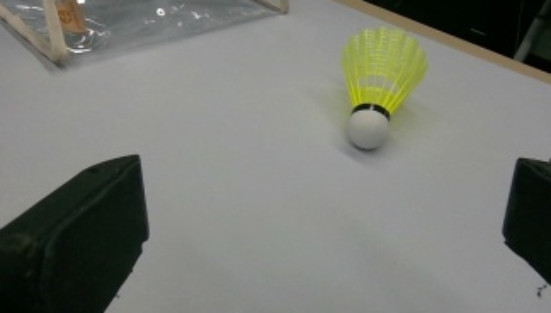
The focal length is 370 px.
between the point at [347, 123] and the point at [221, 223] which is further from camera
The point at [347, 123]

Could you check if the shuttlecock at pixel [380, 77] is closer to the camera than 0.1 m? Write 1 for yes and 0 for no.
0

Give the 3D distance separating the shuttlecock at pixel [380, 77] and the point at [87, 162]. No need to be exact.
0.19 m

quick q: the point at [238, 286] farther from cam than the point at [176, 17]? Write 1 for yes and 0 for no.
0

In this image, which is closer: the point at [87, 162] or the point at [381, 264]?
The point at [381, 264]

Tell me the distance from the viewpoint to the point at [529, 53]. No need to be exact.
1.40 m

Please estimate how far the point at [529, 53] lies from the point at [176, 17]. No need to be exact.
1.53 m

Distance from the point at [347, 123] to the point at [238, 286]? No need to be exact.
0.15 m

